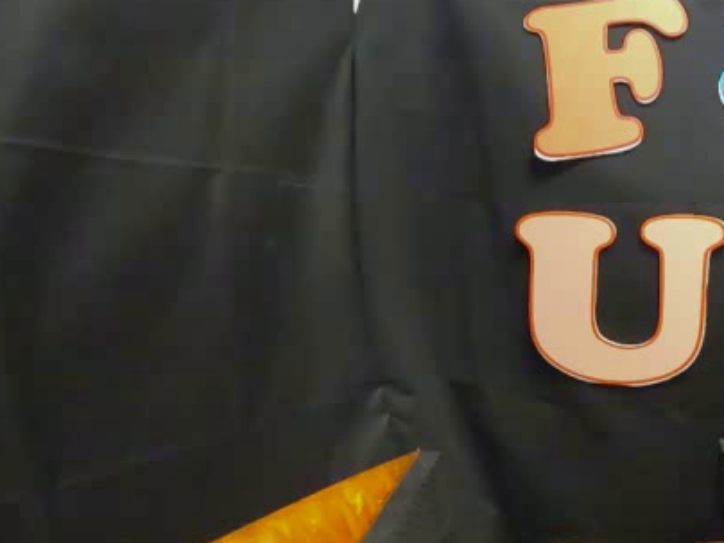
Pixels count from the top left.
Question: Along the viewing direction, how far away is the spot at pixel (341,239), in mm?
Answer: 983

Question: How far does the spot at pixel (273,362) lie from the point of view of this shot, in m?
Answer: 0.821

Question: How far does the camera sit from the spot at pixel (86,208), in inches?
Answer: 22.7

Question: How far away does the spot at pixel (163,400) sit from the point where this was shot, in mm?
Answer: 651

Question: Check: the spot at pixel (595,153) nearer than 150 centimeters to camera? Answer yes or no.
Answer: yes

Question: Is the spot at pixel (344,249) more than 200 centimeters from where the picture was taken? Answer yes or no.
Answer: no

